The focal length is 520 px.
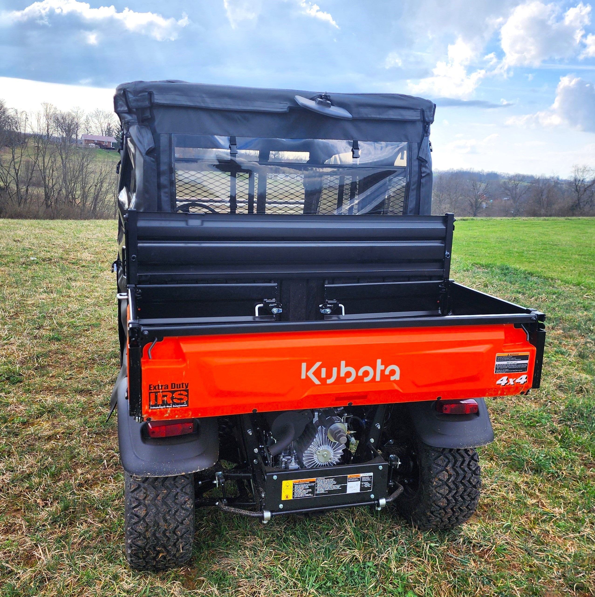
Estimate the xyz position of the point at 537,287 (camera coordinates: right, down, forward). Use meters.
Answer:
(4.86, -0.23, 10.50)

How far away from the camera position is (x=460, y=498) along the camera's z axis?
2.79m

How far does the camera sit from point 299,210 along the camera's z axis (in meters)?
3.44

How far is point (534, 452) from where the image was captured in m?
3.80

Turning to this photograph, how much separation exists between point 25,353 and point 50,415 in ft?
5.34

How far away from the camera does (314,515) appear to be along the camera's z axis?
10.0ft

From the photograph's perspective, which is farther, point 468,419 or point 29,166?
point 29,166

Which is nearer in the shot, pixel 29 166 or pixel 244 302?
pixel 244 302

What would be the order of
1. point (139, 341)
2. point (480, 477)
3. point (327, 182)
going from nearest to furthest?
point (139, 341) < point (480, 477) < point (327, 182)

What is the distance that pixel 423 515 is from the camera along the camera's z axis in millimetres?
2834

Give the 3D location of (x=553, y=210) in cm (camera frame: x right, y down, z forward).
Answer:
(2054, -704, 4153)

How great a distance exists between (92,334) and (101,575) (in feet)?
13.9

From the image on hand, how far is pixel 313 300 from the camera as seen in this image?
3.05 metres

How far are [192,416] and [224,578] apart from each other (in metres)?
0.95

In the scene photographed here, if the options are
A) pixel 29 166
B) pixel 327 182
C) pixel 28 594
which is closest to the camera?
pixel 28 594

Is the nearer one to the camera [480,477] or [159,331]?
[159,331]

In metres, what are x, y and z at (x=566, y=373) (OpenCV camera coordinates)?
(2.85, 0.79, 5.49)

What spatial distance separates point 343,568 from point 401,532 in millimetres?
443

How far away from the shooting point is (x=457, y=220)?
32844mm

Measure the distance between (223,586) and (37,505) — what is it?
1.32m

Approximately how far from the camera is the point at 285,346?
7.18 feet

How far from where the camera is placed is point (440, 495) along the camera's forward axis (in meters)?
2.76

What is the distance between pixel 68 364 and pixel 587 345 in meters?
6.07
